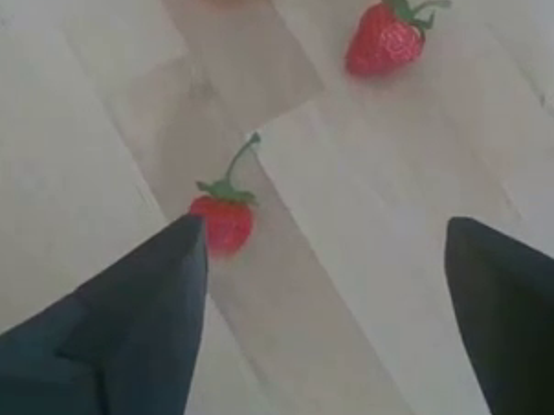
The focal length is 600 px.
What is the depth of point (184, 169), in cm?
25.9
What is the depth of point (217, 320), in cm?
24.3
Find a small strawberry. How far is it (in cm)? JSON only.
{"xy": [224, 206], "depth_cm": 24.7}
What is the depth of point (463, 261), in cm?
9.8
